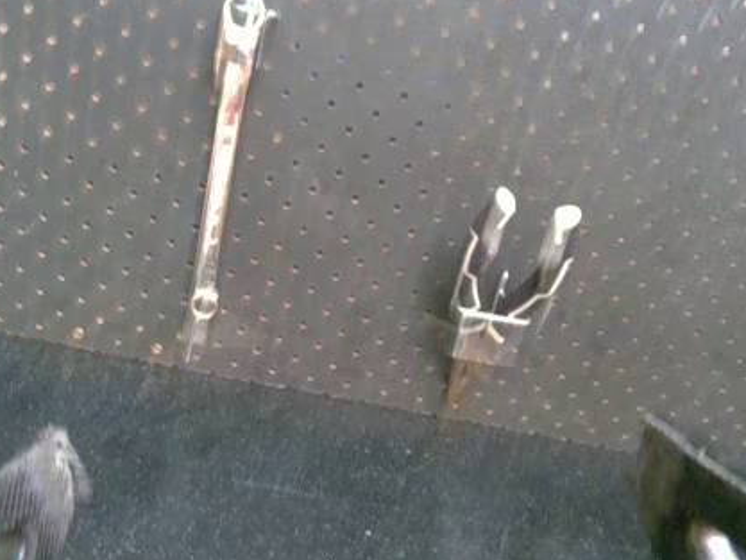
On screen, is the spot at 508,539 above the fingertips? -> no
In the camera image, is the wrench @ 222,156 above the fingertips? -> yes
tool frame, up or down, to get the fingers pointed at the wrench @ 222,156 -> down
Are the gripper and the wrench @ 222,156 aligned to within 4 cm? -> no
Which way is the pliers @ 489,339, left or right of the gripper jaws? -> right
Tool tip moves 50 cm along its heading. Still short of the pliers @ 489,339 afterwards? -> no
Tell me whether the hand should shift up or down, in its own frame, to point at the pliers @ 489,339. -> down
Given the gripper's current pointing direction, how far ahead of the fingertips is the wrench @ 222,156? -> 25 cm
